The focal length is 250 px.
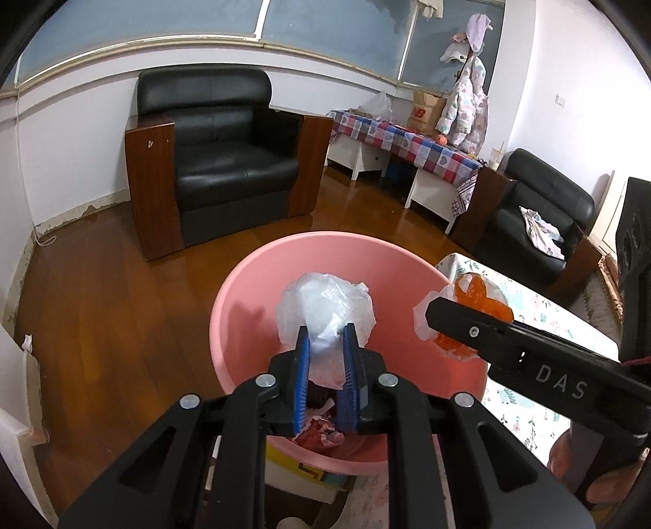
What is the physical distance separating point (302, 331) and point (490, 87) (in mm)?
2265

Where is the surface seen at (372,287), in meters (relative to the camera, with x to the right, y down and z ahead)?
(0.053, 0.022, 0.288)

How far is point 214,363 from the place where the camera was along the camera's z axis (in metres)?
0.13

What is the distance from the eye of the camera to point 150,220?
2.475 feet

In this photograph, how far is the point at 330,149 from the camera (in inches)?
79.54

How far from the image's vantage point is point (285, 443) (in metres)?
0.10

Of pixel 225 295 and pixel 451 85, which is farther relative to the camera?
pixel 451 85

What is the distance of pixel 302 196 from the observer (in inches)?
47.87

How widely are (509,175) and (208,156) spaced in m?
1.93

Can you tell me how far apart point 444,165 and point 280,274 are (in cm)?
150.0

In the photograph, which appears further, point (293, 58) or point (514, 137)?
point (514, 137)

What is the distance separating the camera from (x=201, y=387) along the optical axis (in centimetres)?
56.5

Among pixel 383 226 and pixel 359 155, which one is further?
pixel 359 155

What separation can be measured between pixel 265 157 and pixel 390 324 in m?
0.96

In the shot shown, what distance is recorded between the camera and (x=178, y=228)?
85.9 centimetres

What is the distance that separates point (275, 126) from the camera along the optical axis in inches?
42.44

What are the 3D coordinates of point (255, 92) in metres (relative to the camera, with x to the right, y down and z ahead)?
(-0.410, -1.016, 1.149)
